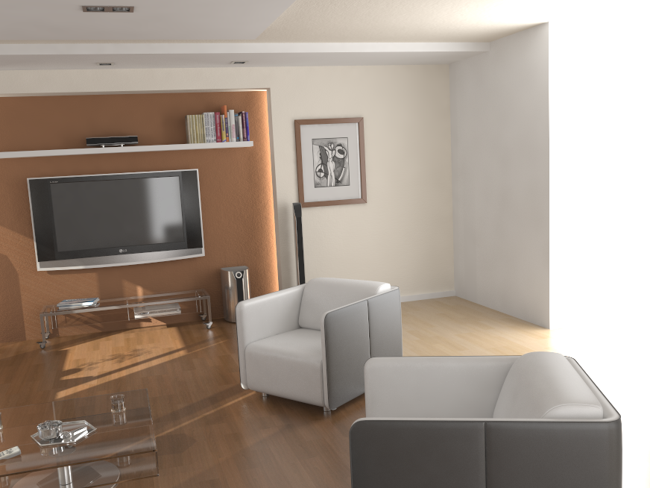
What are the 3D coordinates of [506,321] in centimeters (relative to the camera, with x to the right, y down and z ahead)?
(168, 72, 615)

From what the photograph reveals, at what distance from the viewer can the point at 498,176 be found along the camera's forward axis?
21.0 ft

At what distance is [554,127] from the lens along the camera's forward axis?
18.4 ft

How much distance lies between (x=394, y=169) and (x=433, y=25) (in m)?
1.93

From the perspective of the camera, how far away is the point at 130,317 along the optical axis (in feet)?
20.6

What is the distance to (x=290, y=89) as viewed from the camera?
6.63 metres

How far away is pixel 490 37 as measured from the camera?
611 cm

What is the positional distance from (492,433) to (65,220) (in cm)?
511

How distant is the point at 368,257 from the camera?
7.07 metres

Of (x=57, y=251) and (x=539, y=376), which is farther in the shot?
(x=57, y=251)

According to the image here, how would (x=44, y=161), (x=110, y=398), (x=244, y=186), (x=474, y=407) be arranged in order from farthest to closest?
(x=244, y=186), (x=44, y=161), (x=110, y=398), (x=474, y=407)

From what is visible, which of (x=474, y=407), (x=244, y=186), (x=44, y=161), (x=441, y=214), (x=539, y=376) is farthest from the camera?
(x=441, y=214)

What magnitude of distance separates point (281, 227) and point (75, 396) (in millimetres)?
2781

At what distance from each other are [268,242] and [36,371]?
8.66ft

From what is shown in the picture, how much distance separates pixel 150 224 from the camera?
6.49 metres

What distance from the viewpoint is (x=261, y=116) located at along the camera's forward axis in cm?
682

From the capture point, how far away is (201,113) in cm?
663

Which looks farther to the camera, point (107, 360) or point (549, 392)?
point (107, 360)

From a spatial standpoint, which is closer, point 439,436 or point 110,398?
point 439,436

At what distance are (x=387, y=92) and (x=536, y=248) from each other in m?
2.27

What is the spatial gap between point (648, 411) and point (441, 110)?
4085 mm

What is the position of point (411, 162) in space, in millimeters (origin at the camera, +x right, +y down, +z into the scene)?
(918, -870, 7103)

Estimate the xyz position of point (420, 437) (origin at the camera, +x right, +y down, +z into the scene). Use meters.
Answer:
(0.33, 0.66, 2.26)
